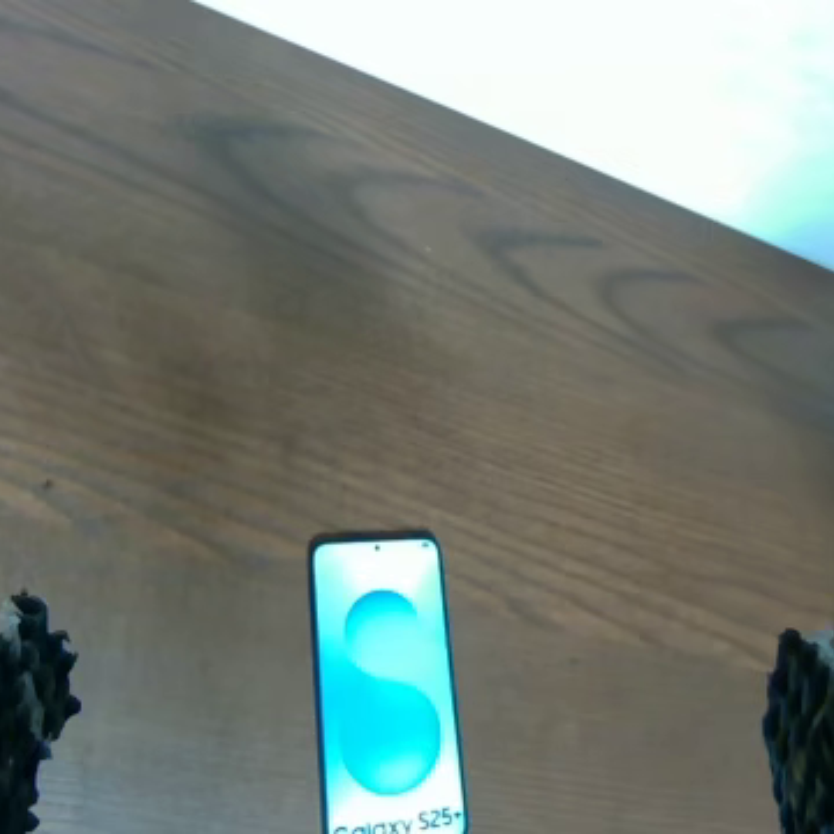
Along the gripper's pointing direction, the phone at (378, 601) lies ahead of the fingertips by 250 millimetres.
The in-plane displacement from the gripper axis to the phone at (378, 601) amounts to 24 millimetres to the left and 195 millimetres down.
